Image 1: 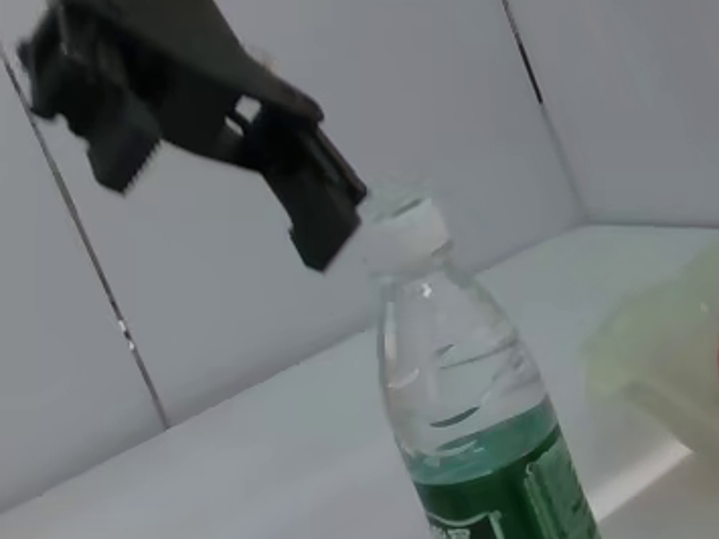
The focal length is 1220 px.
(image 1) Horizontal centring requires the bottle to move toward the left.
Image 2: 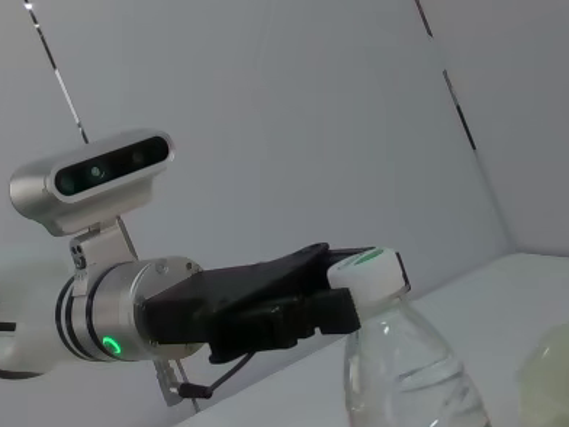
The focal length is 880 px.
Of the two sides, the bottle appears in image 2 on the right.
